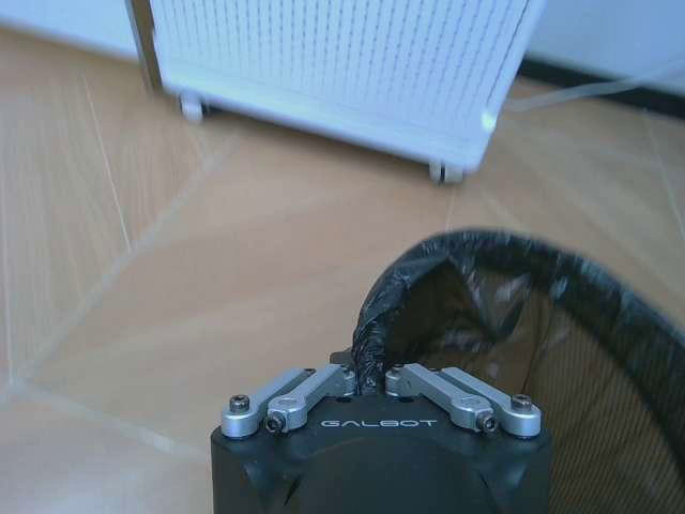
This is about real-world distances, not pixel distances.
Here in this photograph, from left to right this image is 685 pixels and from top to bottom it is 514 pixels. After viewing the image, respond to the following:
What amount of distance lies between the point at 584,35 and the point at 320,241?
81.0 centimetres

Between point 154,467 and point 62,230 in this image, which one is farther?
point 62,230

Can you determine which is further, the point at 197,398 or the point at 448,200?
the point at 448,200

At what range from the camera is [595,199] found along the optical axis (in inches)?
30.00

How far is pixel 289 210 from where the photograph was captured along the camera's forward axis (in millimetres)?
649

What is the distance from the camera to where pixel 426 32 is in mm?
544

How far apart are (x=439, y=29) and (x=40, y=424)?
636 millimetres

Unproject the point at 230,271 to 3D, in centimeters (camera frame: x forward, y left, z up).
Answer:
(56.3, 15.1, -1.2)

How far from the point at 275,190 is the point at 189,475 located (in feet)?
1.382

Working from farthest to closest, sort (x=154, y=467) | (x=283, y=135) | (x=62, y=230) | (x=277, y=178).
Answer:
(x=283, y=135) > (x=277, y=178) > (x=62, y=230) > (x=154, y=467)

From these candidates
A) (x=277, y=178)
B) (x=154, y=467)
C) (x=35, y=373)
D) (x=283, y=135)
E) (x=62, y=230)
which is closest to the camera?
(x=154, y=467)

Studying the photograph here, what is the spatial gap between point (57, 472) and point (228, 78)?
0.575 meters

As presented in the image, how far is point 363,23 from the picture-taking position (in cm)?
55.7

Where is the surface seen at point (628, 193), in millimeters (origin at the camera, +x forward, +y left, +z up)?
(786, -534, 131)

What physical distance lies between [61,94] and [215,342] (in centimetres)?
61.0

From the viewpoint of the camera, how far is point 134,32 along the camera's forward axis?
2.305ft

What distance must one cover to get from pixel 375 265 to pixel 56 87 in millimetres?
693

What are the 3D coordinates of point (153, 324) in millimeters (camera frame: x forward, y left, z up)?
(499, 226, -74)

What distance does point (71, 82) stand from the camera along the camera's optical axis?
0.797m

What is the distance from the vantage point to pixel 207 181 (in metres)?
0.668

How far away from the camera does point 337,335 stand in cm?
52.0

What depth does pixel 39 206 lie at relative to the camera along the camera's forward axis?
0.596 metres

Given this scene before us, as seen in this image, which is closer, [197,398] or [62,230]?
[197,398]
